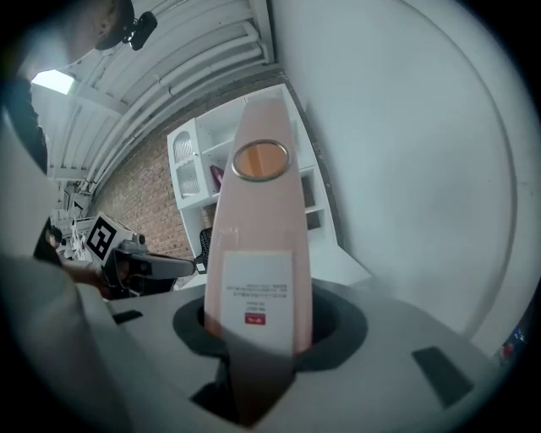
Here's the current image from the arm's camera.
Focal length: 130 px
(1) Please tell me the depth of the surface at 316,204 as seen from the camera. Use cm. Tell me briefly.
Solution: Seen from the camera, the surface at 316,204 lies at a depth of 91.1cm.
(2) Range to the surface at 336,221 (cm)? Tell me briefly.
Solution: Looking through the camera, the surface at 336,221 is about 100.3cm away.
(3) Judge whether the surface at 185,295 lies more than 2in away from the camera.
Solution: Yes.
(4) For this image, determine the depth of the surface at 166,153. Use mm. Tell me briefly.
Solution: From where the picture was taken, the surface at 166,153 is about 1121mm away.
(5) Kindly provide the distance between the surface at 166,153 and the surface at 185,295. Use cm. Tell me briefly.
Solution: The surface at 185,295 lies at a distance from the surface at 166,153 of about 170.7cm.
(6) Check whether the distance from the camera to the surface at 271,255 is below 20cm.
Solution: Yes.
